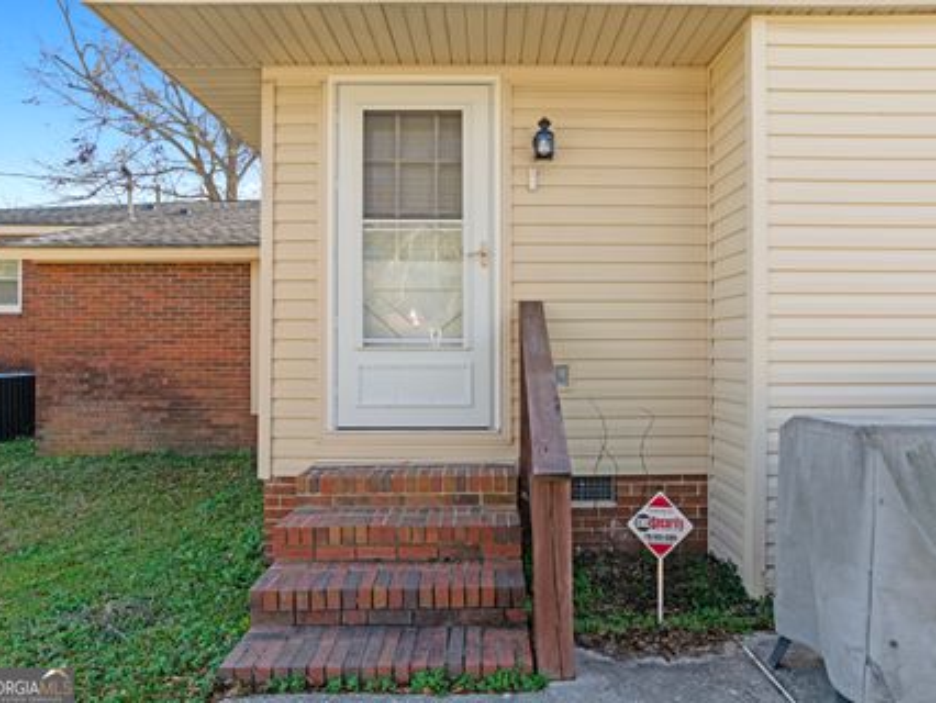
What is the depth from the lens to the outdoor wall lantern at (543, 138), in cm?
432.4
